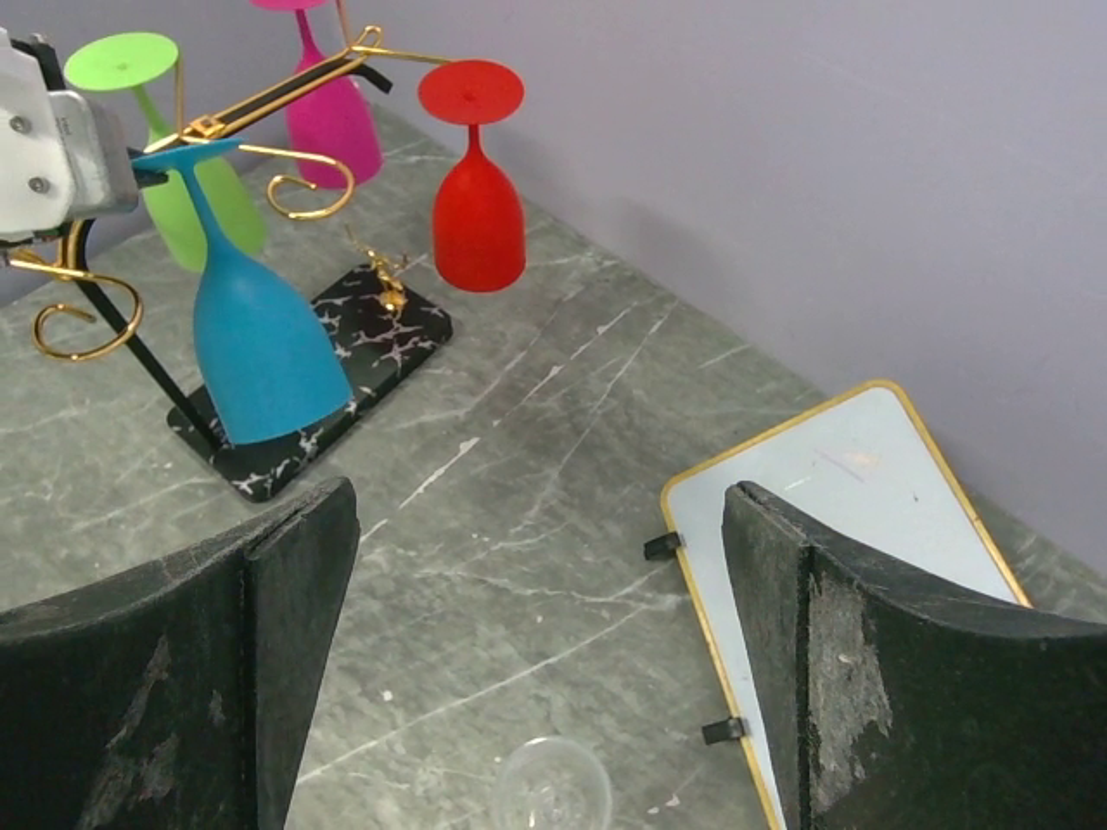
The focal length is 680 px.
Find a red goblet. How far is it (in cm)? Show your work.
Location: (478, 225)
Endpoints: (471, 61), (473, 291)
Size in pixels = sqrt((473 - 471)^2 + (291 - 61)^2) = 230 px
Real size ≈ 17.9 cm
Distance = focal length * real size / size in pixels = 680 * 17.9 / 230 = 52.9 cm
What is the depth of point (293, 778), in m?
0.113
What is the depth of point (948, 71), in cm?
42.0
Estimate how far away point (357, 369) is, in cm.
66.8
